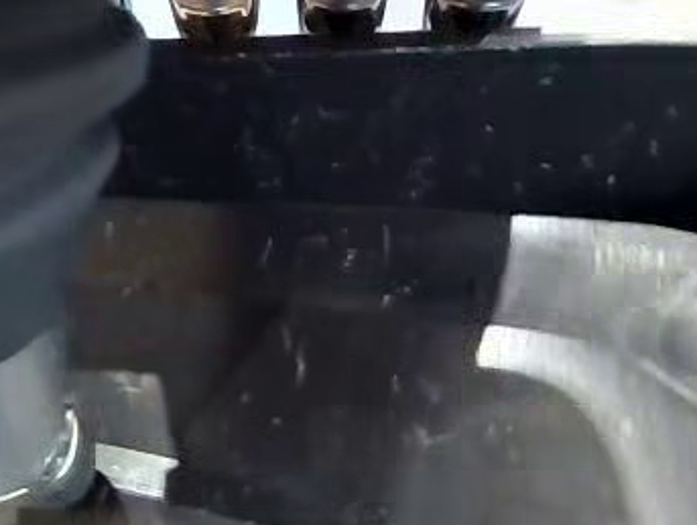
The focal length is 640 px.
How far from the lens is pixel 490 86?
13.2 cm

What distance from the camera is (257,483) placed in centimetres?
11.5

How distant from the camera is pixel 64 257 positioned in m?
0.07

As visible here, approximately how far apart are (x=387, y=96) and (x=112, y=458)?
0.09 meters

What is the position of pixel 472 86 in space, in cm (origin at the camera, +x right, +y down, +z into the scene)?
(2.5, -3.5, 13.3)

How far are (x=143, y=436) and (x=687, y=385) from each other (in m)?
0.11

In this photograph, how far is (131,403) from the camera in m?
0.13

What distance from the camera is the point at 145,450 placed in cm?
12.0

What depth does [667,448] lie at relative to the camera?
12.1cm

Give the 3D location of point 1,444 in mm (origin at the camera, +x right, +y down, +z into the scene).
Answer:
(-46, 24, 81)

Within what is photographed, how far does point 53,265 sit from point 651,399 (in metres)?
0.11

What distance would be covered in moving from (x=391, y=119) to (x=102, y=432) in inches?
3.50

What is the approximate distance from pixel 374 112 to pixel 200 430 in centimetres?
7.6

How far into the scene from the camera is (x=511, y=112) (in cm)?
13.8

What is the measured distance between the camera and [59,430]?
0.09 m

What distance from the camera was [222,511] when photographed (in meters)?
0.11

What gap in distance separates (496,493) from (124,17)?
96mm

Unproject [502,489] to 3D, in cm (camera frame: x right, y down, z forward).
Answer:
(2.7, 4.0, 11.5)
